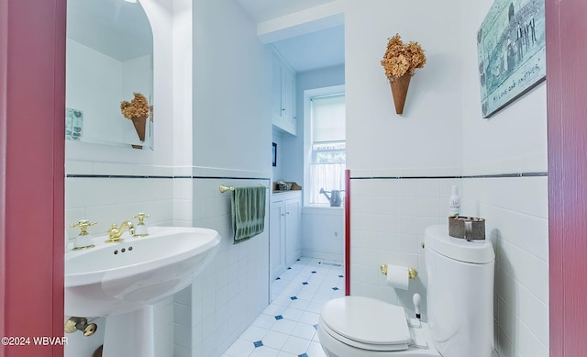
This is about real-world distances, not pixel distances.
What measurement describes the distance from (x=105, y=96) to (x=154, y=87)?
0.27 m

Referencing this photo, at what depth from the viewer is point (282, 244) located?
8.53 ft

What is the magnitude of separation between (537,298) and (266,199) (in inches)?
65.7

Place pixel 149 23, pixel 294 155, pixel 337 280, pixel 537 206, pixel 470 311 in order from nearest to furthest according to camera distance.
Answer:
pixel 537 206, pixel 470 311, pixel 149 23, pixel 337 280, pixel 294 155

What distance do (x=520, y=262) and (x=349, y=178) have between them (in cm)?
90

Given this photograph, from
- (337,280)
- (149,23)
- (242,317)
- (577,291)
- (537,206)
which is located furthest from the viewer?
(337,280)

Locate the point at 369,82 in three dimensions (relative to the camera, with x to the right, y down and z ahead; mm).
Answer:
(486, -619, 1459)

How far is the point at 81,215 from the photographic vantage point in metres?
0.94

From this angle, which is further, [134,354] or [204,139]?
[204,139]

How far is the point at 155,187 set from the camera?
125 centimetres

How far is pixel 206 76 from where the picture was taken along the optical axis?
140 cm

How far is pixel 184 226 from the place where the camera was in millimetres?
1300

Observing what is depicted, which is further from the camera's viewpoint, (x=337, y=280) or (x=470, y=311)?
(x=337, y=280)

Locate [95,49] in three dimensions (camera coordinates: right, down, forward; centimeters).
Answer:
(-89, -58, 102)

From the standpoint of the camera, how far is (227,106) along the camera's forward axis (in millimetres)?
1579

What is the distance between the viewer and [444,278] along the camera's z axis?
2.82ft

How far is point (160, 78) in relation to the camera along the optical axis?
129cm

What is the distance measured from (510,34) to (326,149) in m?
2.50

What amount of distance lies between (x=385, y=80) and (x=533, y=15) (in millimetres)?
838

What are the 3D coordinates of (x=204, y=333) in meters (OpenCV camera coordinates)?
(-0.52, 0.91, 1.33)

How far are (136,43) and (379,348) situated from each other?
1819mm

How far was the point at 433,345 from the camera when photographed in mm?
924

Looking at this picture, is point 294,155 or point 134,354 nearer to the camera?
point 134,354
